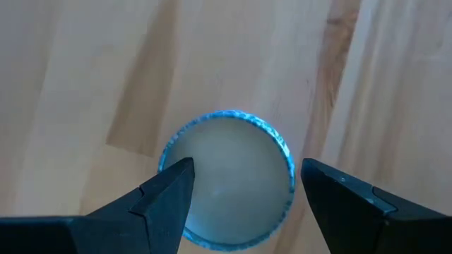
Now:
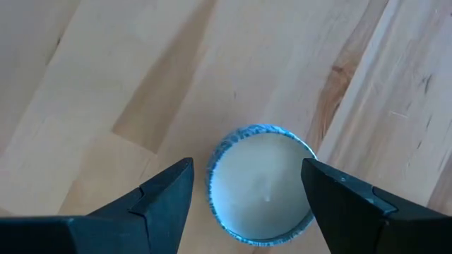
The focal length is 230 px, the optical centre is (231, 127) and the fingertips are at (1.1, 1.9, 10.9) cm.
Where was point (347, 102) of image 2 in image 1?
[354, 57]
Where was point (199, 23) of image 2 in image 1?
[168, 15]
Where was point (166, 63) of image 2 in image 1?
[143, 65]
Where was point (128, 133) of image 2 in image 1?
[122, 143]
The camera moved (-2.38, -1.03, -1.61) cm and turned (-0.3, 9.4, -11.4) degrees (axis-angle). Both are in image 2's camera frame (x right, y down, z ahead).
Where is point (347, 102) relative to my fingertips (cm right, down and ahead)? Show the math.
In image 1: (354, 57)
Lens distortion: small
Without the rotation = (354, 57) rotated by (0.3, -9.4, 11.4) degrees = (320, 81)
Shift in x = 320 - 347 = -27 px
Pixels from centre = 320 - 231 = 89 px
Depth = (focal length * move right - pixels from centre * move ahead) / shift = (230 * (-2.38) - 89 * (-1.61)) / (-27) = (-547.4 - (-143.29)) / (-27) = -404.11 / (-27) = 15.0 cm
Right of the camera = (x - centre x) * depth / focal length = (347 - 231) * 15.0 / 230 = 7.6 cm
Down from the camera = (y - centre y) * depth / focal length = (102 - 127) * 15.0 / 230 = -1.6 cm
From the fingertips = (right, down, depth) - fingertips = (7.6, -1.6, 15.0) - (1.1, 1.9, 10.9) = (6.5, -3.5, 4.1) cm
Between the fingers? no
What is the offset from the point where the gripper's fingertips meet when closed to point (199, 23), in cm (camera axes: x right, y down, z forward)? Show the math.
In image 1: (168, 15)
Lens distortion: small
Without the rotation = (168, 15) rotated by (0.3, -9.4, 11.4) degrees = (151, -7)
Shift in x = 151 - 199 = -48 px
Pixels from centre = 151 - 231 = -80 px
Depth = (focal length * move right - pixels from centre * move ahead) / shift = (230 * (-2.38) - (-80) * (-1.61)) / (-48) = (-547.4 - 128.8) / (-48) = -676.2 / (-48) = 14.1 cm
Right of the camera = (x - centre x) * depth / focal length = (199 - 231) * 14.1 / 230 = -2.0 cm
Down from the camera = (y - centre y) * depth / focal length = (23 - 127) * 14.1 / 230 = -6.4 cm
From the fingertips = (right, down, depth) - fingertips = (-2.0, -6.4, 14.1) - (1.1, 1.9, 10.9) = (-3.1, -8.3, 3.2) cm
Between the fingers? no
